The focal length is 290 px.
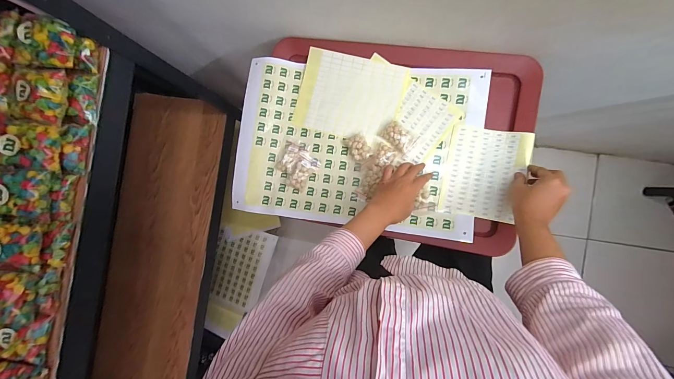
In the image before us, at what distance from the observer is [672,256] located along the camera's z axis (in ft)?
3.527

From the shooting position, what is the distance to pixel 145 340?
0.870 m

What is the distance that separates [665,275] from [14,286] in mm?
1819

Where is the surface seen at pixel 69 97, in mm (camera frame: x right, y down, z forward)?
(-395, -135, 430)

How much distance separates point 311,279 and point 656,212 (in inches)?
56.24

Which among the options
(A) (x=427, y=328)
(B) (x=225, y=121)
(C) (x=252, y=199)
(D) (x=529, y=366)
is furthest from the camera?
(B) (x=225, y=121)

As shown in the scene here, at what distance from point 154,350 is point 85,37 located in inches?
33.13

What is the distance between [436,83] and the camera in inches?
22.34

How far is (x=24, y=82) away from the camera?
407mm

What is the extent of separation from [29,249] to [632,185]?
1688mm

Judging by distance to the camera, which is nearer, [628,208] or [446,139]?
[446,139]

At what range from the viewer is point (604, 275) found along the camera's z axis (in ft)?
3.583

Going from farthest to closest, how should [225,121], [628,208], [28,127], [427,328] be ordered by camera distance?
[628,208]
[225,121]
[28,127]
[427,328]

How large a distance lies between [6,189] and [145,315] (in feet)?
1.979

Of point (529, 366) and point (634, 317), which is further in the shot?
point (634, 317)

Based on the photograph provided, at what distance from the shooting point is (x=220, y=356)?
0.286 m

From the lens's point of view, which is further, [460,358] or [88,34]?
[88,34]

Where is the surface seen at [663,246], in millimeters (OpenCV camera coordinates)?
(1215, 211, 1082)

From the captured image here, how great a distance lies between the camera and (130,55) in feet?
1.695

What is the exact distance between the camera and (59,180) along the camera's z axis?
1.439 feet

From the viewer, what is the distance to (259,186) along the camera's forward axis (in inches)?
23.96

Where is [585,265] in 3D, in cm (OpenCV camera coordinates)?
(95.3, 29.1, 111.4)

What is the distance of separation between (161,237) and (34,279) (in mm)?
441
